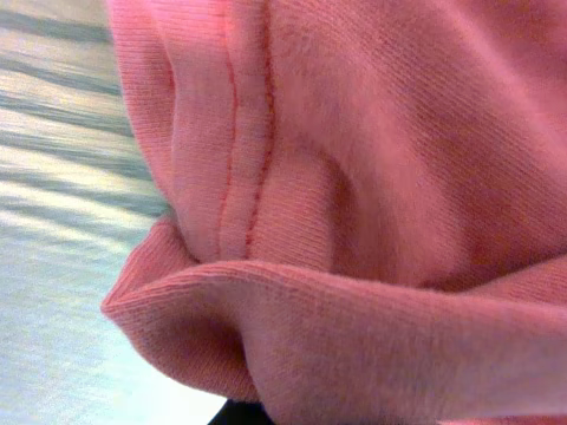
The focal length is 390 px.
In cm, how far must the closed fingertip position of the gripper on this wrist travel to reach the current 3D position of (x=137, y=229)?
5.4

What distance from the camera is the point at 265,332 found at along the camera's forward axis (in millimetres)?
69

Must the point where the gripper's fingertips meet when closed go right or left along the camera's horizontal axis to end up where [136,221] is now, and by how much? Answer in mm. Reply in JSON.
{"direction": "left", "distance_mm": 44}

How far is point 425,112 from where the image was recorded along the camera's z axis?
0.081 m

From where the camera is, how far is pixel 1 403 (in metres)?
0.132

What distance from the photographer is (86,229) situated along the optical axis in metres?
0.107

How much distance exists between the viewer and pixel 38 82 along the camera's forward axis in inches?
3.78

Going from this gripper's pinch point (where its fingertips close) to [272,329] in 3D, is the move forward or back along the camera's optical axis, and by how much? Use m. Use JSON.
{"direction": "back", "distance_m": 0.027}

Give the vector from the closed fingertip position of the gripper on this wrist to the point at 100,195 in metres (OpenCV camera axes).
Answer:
(-0.053, -0.038, 0.009)

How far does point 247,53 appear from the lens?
8.5 cm

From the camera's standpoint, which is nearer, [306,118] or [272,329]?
[272,329]

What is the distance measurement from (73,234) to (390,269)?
85 millimetres

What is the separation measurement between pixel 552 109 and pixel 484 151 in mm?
20

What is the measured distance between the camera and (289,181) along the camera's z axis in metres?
0.091

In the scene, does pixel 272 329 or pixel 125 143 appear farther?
pixel 125 143

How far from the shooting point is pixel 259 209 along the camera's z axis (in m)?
0.092

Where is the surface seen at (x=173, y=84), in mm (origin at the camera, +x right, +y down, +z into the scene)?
(-26, -30, 91)

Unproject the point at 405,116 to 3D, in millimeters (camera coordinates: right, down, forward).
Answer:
(27, -21, 82)

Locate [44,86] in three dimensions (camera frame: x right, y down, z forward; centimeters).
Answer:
(-5.8, -3.1, 9.6)

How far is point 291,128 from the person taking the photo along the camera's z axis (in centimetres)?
8.9

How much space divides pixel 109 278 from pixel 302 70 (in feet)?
0.256

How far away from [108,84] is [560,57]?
10.4cm

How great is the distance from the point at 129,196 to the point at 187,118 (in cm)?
2.8

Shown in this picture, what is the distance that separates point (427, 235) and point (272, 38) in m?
0.055
